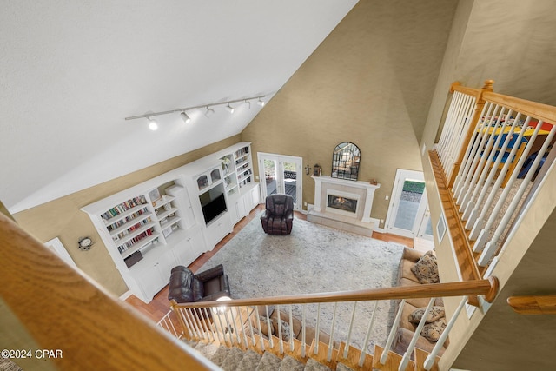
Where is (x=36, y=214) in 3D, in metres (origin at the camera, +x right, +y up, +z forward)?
(-3.31, -0.39, 3.06)

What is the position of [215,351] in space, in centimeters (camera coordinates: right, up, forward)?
(-71, -191, 258)

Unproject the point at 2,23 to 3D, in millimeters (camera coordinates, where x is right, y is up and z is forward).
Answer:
(-1412, 831, 1146)

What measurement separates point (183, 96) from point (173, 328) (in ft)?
11.7

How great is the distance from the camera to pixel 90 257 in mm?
3686

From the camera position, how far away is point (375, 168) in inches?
205

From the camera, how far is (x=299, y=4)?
2.46m

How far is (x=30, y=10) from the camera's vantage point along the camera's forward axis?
3.80 feet

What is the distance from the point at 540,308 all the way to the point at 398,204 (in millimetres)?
4807

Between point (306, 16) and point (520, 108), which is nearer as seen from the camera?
point (520, 108)

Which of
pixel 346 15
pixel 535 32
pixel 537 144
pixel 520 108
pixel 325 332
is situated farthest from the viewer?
pixel 346 15

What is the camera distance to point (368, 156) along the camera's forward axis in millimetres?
5168

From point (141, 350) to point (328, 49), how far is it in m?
5.23

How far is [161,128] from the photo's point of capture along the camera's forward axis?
329cm

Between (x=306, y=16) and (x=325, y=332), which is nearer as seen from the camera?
(x=306, y=16)

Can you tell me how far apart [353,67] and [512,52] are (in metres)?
2.37

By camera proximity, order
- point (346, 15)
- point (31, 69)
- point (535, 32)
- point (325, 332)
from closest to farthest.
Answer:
point (31, 69) < point (535, 32) < point (325, 332) < point (346, 15)

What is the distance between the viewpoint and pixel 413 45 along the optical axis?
153 inches

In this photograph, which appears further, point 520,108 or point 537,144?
point 537,144

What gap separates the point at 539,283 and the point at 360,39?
455cm

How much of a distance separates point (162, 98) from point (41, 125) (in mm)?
1065

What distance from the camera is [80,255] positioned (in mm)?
3568

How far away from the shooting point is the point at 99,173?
3.33m
